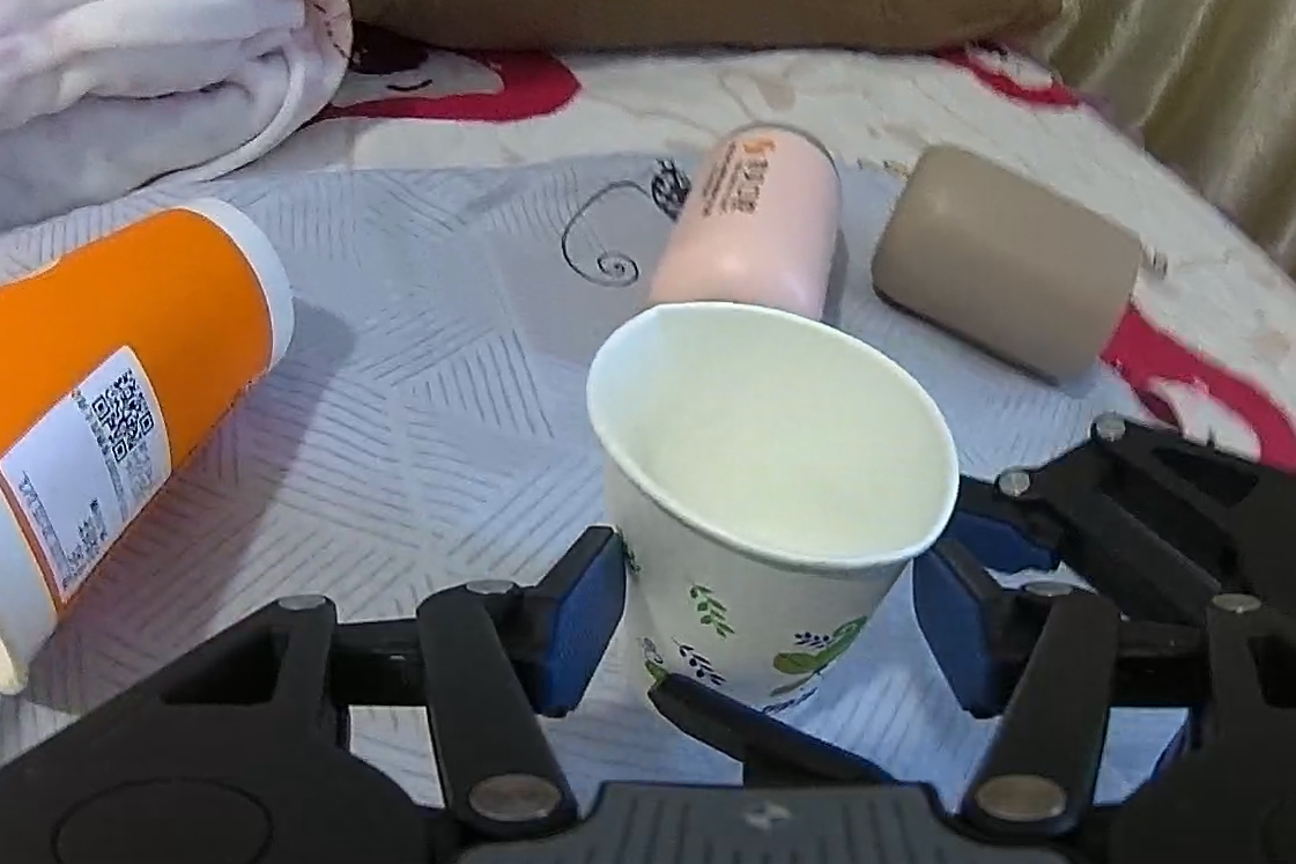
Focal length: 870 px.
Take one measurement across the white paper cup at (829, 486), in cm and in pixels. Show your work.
True size ≈ 5.9 cm
Endpoints: (616, 527), (956, 463)
Size in the image = √((956 − 616)² + (527 − 463)²) = 346 px
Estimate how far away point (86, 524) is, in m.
0.14
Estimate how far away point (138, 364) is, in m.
0.16
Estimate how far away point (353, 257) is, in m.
0.30
